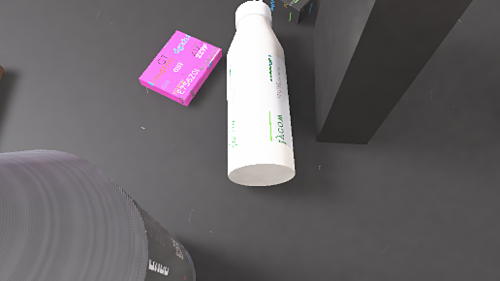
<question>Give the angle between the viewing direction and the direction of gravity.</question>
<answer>25 degrees</answer>
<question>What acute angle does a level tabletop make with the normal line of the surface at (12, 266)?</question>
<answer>27 degrees</answer>
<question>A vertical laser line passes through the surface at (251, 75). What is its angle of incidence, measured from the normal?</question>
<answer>12 degrees</answer>
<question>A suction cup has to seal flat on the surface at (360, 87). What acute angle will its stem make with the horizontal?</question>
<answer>0 degrees</answer>
